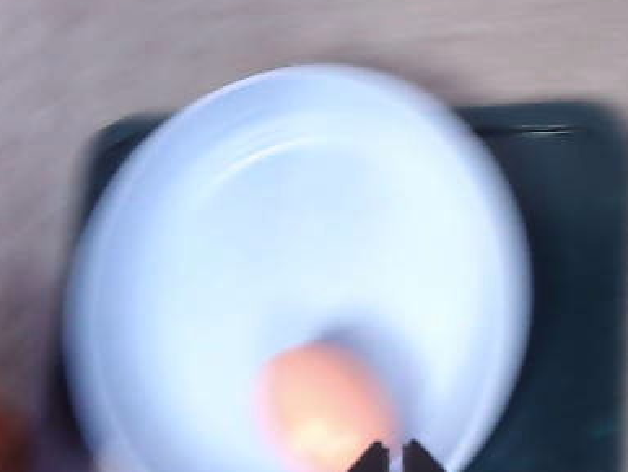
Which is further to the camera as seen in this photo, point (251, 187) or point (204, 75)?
point (204, 75)

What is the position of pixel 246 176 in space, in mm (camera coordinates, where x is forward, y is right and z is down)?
(343, -30, -27)

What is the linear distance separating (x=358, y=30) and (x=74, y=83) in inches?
6.62

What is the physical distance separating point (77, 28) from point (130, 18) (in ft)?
0.120

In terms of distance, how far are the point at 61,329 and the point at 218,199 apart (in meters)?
0.110

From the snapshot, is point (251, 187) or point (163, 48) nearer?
point (251, 187)

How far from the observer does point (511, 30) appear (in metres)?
0.313

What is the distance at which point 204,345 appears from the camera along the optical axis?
339mm

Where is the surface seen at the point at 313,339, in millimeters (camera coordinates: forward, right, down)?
(318, 0, 45)

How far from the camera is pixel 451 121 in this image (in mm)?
311

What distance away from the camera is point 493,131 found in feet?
0.990

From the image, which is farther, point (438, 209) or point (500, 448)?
point (438, 209)

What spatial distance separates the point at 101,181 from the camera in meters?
0.387

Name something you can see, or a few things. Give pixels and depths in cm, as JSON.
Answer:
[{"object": "reddish-brown egg", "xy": [321, 409], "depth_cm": 27.7}, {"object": "blue plate", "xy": [233, 272], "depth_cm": 34.0}]

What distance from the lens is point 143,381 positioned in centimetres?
33.9

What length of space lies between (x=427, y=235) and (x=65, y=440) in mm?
209

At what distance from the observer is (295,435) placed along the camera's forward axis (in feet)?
0.919

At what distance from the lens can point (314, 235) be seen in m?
0.326
